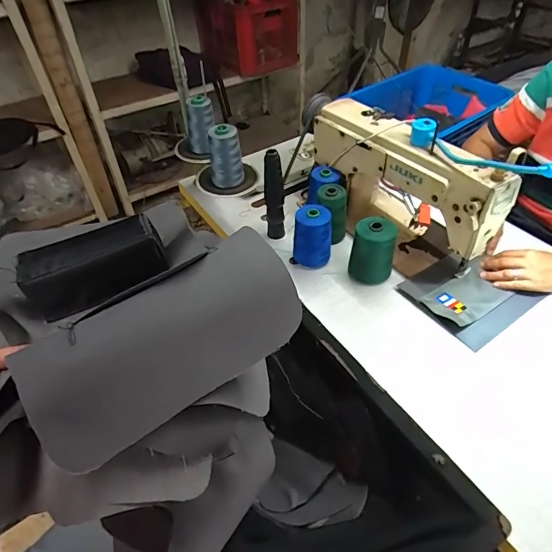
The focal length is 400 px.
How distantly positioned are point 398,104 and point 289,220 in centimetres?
84.8

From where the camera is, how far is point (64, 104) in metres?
1.78

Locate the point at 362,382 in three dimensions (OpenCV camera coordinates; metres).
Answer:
(0.134, 0.166, 0.618)

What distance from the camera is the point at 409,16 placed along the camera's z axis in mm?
2366

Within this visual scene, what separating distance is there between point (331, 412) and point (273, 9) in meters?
2.17

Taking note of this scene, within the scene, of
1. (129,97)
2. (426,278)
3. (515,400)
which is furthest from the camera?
(129,97)

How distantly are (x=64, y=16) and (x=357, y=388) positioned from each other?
1879mm

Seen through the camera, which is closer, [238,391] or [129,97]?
[238,391]

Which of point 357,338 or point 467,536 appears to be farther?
point 357,338

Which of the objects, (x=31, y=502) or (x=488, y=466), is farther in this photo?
(x=488, y=466)

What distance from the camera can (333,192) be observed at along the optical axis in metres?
0.79

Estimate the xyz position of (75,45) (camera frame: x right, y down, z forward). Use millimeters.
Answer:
(-889, -1022, 1752)

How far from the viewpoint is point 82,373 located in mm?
288

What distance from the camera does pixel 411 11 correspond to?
7.702ft

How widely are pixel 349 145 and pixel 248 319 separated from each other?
574 millimetres

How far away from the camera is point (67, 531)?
0.68m

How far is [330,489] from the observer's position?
25.61 inches

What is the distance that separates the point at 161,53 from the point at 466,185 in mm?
1725

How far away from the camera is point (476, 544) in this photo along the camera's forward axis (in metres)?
0.47

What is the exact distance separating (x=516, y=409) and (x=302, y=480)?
14.09 inches

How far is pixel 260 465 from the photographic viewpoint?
0.51 meters

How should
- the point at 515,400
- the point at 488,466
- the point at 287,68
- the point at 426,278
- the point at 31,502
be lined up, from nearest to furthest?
the point at 31,502 → the point at 488,466 → the point at 515,400 → the point at 426,278 → the point at 287,68

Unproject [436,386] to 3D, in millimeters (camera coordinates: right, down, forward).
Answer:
(244, 168, 607)
